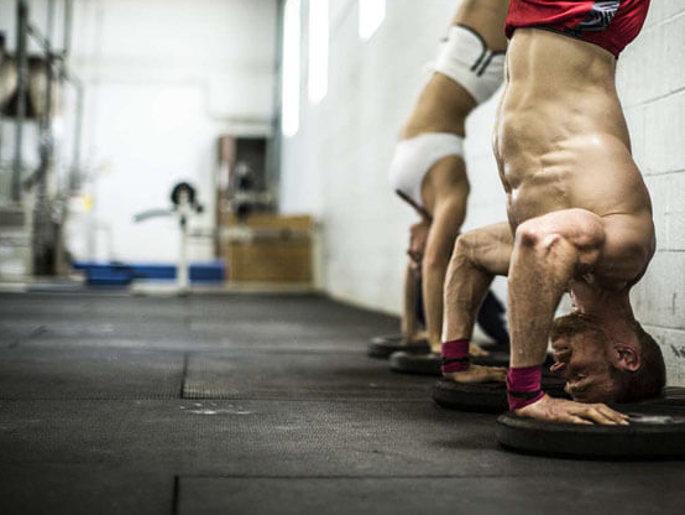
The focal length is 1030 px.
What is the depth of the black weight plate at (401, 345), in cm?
503.1
